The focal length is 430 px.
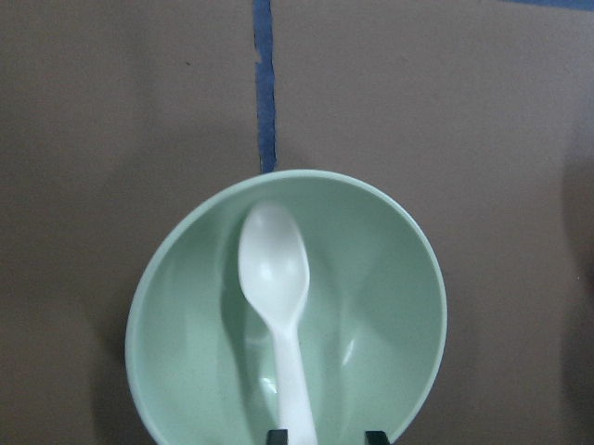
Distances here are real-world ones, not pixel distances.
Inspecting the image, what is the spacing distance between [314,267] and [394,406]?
0.248ft

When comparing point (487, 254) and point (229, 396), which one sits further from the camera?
point (487, 254)

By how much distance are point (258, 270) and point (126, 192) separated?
71 millimetres

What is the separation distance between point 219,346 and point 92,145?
11.0 cm

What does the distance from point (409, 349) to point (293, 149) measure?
11.4cm

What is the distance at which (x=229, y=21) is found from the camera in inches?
8.21

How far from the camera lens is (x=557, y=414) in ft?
0.959

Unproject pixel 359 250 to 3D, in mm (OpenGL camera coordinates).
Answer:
(31, -13, -212)

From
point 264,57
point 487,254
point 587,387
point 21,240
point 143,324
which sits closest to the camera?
point 143,324

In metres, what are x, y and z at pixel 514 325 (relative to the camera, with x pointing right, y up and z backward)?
(0.139, -0.065, -0.275)

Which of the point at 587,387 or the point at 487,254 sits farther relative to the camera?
the point at 587,387

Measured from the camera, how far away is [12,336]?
0.631 feet

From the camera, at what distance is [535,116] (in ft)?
0.875

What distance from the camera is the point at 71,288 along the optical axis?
0.198 metres

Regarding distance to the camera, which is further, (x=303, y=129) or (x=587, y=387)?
(x=587, y=387)

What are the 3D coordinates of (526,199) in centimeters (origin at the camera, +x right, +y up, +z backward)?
(14.3, 1.6, -27.0)

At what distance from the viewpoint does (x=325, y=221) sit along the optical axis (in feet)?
0.672

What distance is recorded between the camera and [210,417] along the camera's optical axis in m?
0.189

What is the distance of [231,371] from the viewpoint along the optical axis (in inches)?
8.28

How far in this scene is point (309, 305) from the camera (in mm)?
226

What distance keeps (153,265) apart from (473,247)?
191 millimetres

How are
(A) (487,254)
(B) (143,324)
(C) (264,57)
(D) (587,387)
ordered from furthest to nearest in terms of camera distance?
(D) (587,387) > (A) (487,254) > (C) (264,57) > (B) (143,324)

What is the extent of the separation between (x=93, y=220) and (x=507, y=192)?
233 millimetres
